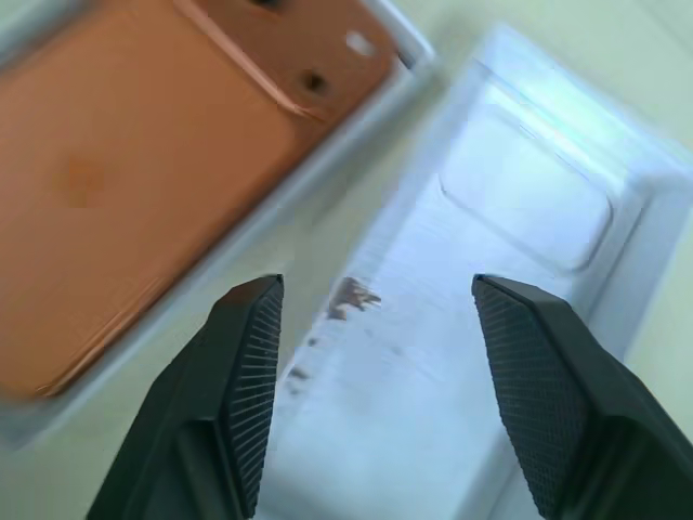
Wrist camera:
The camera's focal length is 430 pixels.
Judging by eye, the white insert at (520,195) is 19 cm from the camera.
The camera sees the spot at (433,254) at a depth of 18 cm.
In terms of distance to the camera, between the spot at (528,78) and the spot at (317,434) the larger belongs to the spot at (528,78).
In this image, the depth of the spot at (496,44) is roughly 19 cm.
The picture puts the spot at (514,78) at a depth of 19 cm.
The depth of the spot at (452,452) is 17 cm.
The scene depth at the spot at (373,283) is 17 cm.
